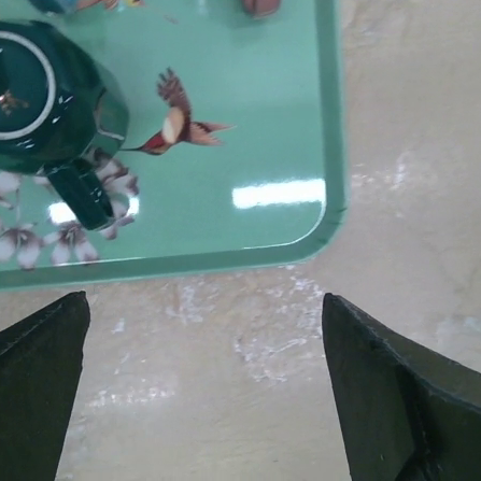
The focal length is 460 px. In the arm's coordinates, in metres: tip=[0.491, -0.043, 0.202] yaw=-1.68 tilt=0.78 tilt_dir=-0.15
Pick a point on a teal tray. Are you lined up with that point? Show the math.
Teal tray: pixel (234, 206)
Spot straight below the gripper: (204, 243)
Offset right in the picture ≈ 0.021 m
Offset up in the picture ≈ 0.026 m
Picture right, in the arm's axes = (cos(yaw), sin(yaw)) = (cos(-1.68), sin(-1.68)) = (-0.109, -0.994)
Picture up, in the arm's axes = (-sin(yaw), cos(yaw)) = (0.994, -0.109)
Move = offset right · picture right + offset up · picture up = 0.021 · (-0.109, -0.994) + 0.026 · (0.994, -0.109) = (0.024, -0.024) m
Target = tip + move = (0.491, -0.043) + (0.024, -0.024) = (0.515, -0.067) m
Distance to move = √(0.024² + (-0.024)²) = 0.034 m
Lined up (within 0.02 m)? 0.034 ≥ 0.02, so no
